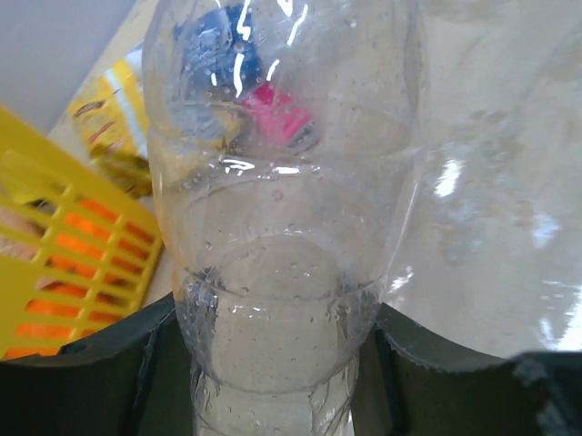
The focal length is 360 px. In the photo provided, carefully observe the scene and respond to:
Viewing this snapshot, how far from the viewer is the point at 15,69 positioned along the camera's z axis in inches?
16.76

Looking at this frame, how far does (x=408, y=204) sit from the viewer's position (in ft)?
0.89

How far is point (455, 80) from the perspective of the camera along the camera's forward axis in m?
0.29

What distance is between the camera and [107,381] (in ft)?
0.22

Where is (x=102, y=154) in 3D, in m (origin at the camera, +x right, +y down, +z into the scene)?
(-0.199, -0.067, 0.359)

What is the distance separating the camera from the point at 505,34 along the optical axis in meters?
0.29

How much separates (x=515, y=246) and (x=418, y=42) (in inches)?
7.87

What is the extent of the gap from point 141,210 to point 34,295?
10.2 centimetres

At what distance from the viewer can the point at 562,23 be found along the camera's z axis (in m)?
0.28

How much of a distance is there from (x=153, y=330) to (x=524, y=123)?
28.6 cm

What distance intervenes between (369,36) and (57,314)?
13.57 inches

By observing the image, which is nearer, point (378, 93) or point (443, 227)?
point (443, 227)

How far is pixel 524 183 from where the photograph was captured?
0.25 metres

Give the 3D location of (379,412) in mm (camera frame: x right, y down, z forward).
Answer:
(20, 46, 84)

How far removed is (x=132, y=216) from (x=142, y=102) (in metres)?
0.15

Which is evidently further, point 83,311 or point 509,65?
point 509,65

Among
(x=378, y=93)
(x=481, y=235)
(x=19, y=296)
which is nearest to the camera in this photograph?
(x=19, y=296)

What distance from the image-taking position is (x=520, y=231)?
0.24 meters

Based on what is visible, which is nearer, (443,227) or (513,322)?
(513,322)

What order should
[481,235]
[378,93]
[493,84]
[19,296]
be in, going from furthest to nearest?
[378,93] > [493,84] > [481,235] > [19,296]

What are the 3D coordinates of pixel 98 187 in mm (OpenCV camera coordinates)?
(-143, -24, 254)

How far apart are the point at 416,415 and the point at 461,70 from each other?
30.0cm

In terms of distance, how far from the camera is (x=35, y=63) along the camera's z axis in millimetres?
438
